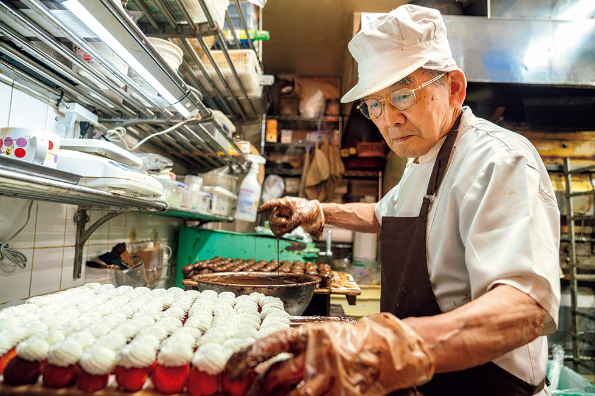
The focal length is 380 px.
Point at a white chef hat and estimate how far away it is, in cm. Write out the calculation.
Location: (399, 48)
Edges: (340, 99), (443, 23)
Size in the image = √((443 − 340)² + (99 − 23)²) = 128 px
Physical size ≈ 24.8 cm
Depth = focal length × physical size ÷ size in the image = 380 × 24.8 ÷ 128 = 73.6 cm
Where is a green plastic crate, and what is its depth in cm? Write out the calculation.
Location: (236, 247)
Edges: (178, 246), (318, 249)
Size in the image = √((318 − 178)² + (249 − 246)²) = 140 px
Physical size ≈ 56.8 cm
Depth = focal length × physical size ÷ size in the image = 380 × 56.8 ÷ 140 = 154.2 cm
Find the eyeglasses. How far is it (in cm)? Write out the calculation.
Location: (395, 99)
Edges: (361, 113), (445, 73)
Size in the image = √((445 − 361)² + (113 − 73)²) = 93 px
Physical size ≈ 17.9 cm
Depth = focal length × physical size ÷ size in the image = 380 × 17.9 ÷ 93 = 73.1 cm
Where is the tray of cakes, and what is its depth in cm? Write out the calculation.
Location: (274, 266)
Edges: (184, 266), (354, 280)
Size in the image = √((354 − 184)² + (280 − 266)²) = 171 px
Physical size ≈ 57.6 cm
Depth = focal length × physical size ÷ size in the image = 380 × 57.6 ÷ 171 = 128.0 cm
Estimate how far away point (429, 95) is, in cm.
72.5
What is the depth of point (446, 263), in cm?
65.0
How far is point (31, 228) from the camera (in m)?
0.86
